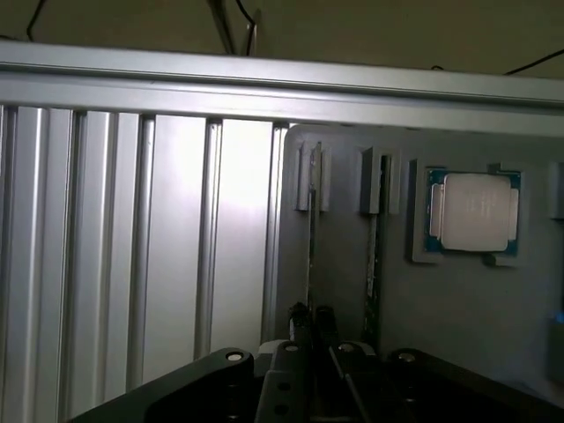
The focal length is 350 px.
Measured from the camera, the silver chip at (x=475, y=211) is 18.5 cm away.
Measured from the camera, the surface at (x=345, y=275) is 19.6 cm away.
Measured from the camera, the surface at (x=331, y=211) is 19.6 cm away.
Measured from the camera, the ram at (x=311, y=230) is 19.1 cm away.
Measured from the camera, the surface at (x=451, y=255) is 19.8 cm away.
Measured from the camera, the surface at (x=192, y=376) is 8.8 cm away.
